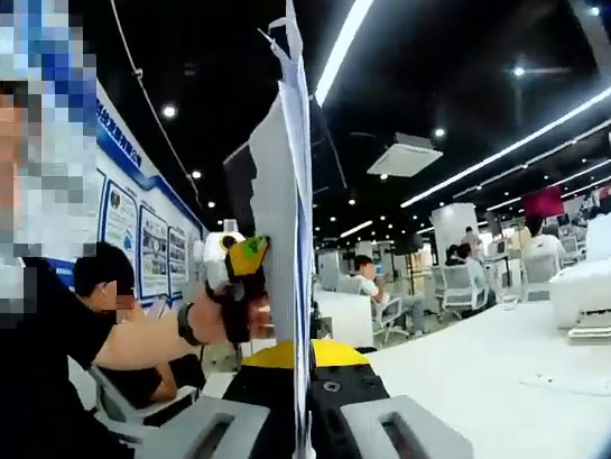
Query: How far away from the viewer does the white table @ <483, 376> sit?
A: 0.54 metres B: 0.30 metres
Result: B
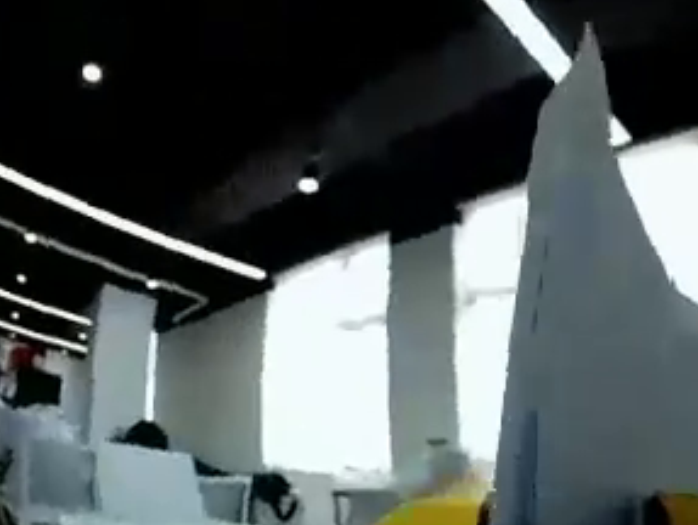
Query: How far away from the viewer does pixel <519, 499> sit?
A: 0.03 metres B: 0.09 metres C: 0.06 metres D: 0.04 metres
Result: B
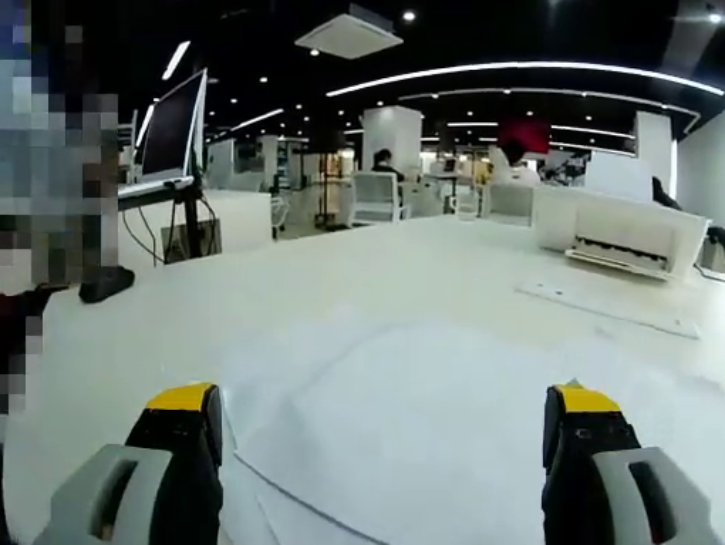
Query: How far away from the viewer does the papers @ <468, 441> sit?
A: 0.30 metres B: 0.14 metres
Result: B
